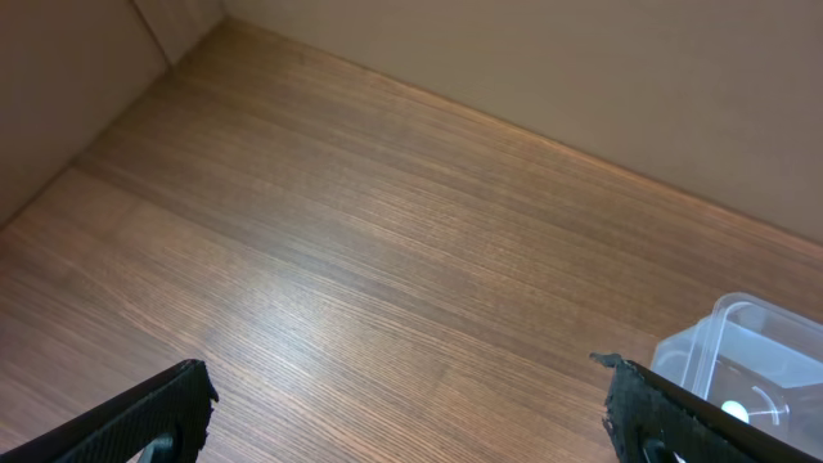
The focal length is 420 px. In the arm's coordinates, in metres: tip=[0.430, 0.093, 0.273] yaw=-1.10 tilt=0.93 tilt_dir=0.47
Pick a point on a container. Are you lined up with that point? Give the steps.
Container: pixel (743, 359)
Going straight down, the gripper lands at: (409, 429)
Gap right in the image ≈ 0.286 m
Gap up in the image ≈ 0.054 m
Image right, in the arm's axes = (cos(yaw), sin(yaw)) = (cos(-1.10), sin(-1.10)) = (0.454, -0.891)
Image up, in the arm's axes = (-sin(yaw), cos(yaw)) = (0.891, 0.454)
Move = gap right * image right + gap up * image up = 0.286 * (0.454, -0.891) + 0.054 * (0.891, 0.454) = (0.178, -0.230) m
New position = tip + move = (0.430, 0.093) + (0.178, -0.230) = (0.608, -0.137) m
Length of the move = sqrt(0.178^2 + (-0.230)^2) = 0.291 m
Lined up (within 0.02 m)? 0.291 >= 0.02, so no
